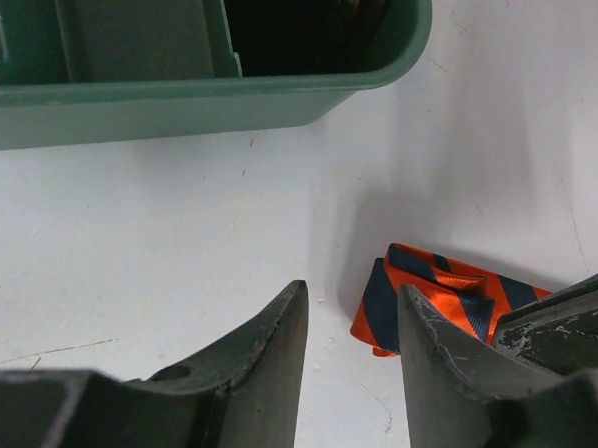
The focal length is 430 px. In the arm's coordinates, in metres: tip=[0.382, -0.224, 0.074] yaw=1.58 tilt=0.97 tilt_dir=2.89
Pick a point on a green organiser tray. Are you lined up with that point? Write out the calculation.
Green organiser tray: pixel (45, 122)
Going straight down, the gripper lands at: (304, 282)
Offset right in the picture ≈ -0.095 m
Offset up in the picture ≈ 0.055 m
Picture right, in the arm's axes = (cos(yaw), sin(yaw)) = (cos(1.58), sin(1.58)) = (-0.009, 1.000)
Picture up, in the arm's axes = (-sin(yaw), cos(yaw)) = (-1.000, -0.009)
Move = offset right · picture right + offset up · picture up = -0.095 · (-0.009, 1.000) + 0.055 · (-1.000, -0.009) = (-0.054, -0.095) m
New position = tip + move = (0.382, -0.224) + (-0.054, -0.095) = (0.328, -0.319) m
Distance to move = √((-0.054)² + (-0.095)²) = 0.109 m
Lined up (within 0.02 m)? 0.109 ≥ 0.02, so no
